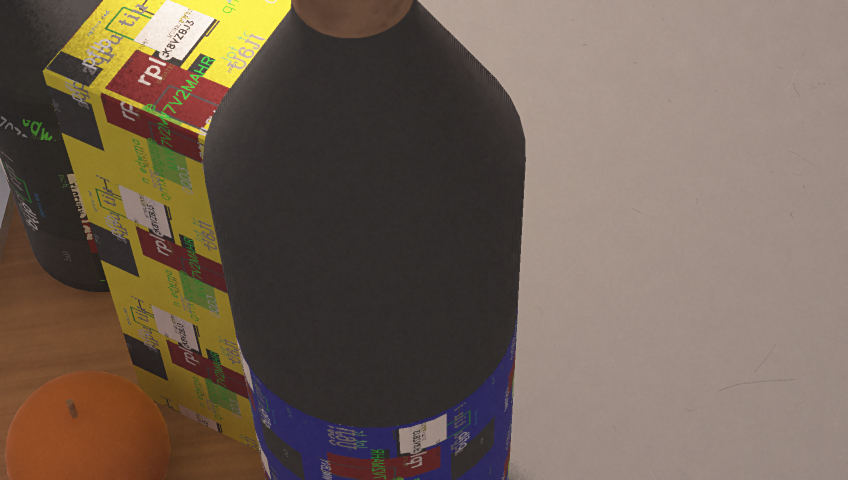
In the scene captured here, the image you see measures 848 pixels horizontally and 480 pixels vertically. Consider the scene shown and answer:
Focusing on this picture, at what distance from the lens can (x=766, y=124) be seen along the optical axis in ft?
2.508

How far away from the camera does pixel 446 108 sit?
0.431m

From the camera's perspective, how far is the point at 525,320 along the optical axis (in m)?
0.708

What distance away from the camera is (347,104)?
418 millimetres

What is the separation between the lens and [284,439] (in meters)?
0.535

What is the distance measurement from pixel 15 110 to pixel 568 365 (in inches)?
9.47

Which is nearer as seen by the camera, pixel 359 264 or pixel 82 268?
pixel 359 264

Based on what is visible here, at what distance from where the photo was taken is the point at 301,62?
419 mm

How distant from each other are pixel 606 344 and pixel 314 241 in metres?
0.286

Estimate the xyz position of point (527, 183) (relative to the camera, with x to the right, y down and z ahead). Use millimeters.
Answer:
(45, -25, 748)

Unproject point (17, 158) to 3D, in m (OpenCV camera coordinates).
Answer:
(-0.153, -0.031, 0.645)

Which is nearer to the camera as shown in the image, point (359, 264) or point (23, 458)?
point (359, 264)

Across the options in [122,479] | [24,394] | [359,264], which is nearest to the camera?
[359,264]

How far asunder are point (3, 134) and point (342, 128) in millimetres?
254

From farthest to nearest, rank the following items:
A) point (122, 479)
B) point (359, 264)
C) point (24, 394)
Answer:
point (24, 394), point (122, 479), point (359, 264)

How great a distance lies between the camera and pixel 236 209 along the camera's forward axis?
44.8 cm

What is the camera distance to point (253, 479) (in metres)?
0.668

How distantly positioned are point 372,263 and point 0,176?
0.349 meters

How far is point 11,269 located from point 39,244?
0.116 ft

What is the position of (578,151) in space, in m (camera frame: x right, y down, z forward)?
(0.068, -0.039, 0.758)

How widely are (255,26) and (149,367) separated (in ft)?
0.602

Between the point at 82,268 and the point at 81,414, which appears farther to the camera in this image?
the point at 82,268

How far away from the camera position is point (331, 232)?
0.435 metres
